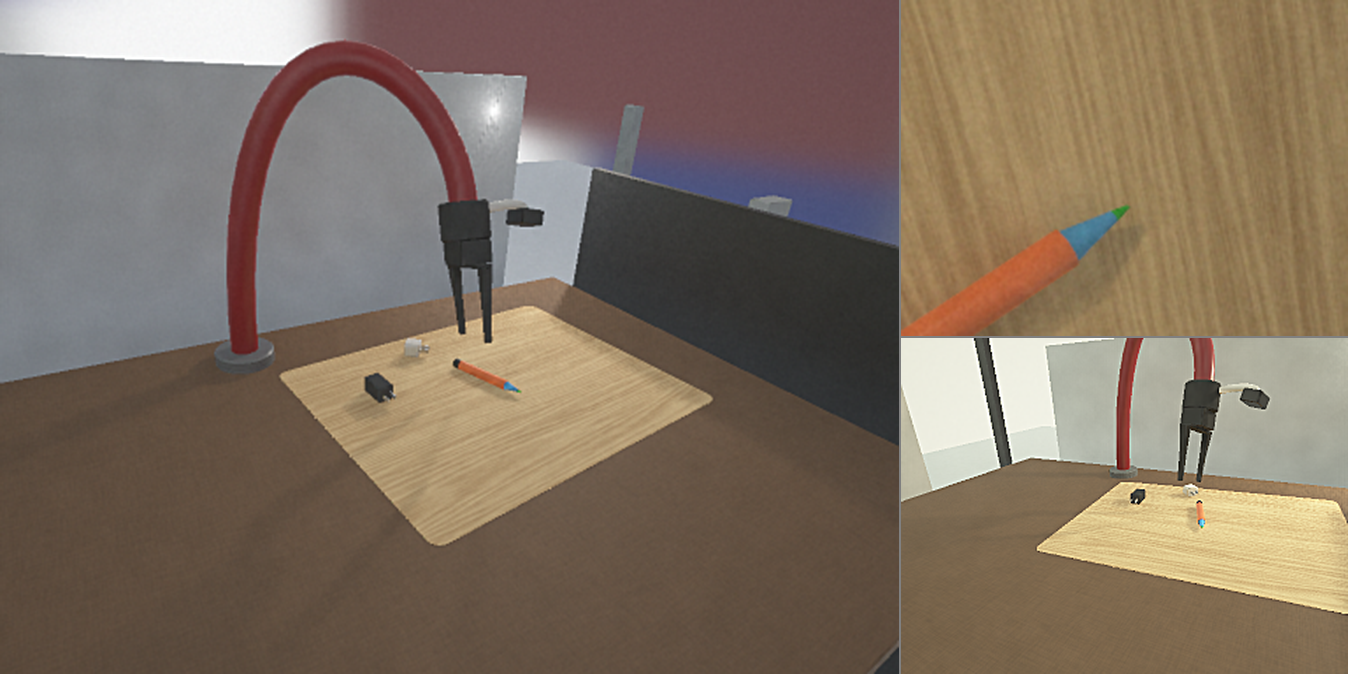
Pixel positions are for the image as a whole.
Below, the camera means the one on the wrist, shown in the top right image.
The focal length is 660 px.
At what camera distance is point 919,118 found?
0.725 ft

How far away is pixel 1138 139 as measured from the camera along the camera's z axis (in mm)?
260

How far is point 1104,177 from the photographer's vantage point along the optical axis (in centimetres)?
25.5

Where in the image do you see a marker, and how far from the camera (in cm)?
(957, 320), 21.7 cm

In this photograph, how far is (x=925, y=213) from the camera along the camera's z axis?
224mm

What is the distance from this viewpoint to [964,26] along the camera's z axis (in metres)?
0.23

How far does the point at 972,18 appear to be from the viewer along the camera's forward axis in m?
0.23

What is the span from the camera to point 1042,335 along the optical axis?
248 millimetres
